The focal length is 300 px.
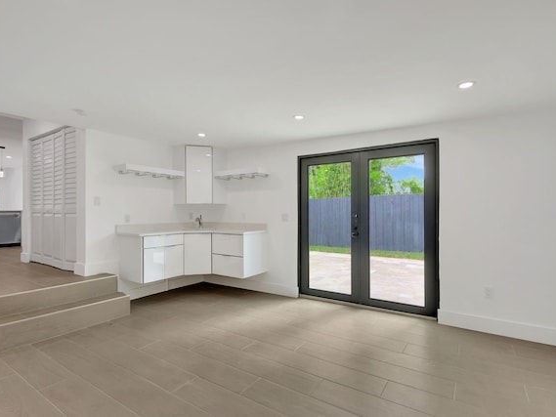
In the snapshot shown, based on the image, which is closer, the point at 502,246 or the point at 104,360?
the point at 104,360

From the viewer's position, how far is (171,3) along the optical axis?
4.97ft

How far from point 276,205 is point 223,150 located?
1.40 metres

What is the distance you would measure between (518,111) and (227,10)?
306 cm

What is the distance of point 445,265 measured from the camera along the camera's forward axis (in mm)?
3433

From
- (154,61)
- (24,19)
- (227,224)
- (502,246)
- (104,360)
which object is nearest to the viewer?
(24,19)

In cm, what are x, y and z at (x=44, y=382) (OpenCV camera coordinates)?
(-175, 130, 232)

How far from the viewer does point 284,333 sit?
3.19 meters

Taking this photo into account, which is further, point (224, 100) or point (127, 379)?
point (224, 100)

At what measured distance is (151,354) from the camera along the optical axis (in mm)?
2734

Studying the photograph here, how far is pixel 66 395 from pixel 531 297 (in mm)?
4122

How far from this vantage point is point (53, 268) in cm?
447

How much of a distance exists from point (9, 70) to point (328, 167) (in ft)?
11.3

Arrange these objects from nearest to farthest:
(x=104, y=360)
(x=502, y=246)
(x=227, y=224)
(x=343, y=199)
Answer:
(x=104, y=360) → (x=502, y=246) → (x=343, y=199) → (x=227, y=224)

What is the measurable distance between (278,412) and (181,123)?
10.3 ft

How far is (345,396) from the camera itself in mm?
2078

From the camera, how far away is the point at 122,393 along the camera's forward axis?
2171 mm

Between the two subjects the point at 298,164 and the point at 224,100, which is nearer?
the point at 224,100

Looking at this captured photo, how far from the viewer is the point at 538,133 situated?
2951 millimetres

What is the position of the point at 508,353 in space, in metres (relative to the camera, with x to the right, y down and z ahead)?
(2.10, 1.31, 2.70)

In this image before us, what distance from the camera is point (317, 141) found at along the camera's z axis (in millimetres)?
4353

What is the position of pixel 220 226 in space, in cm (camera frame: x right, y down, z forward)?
(-100, 31, 530)

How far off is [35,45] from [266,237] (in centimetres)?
350
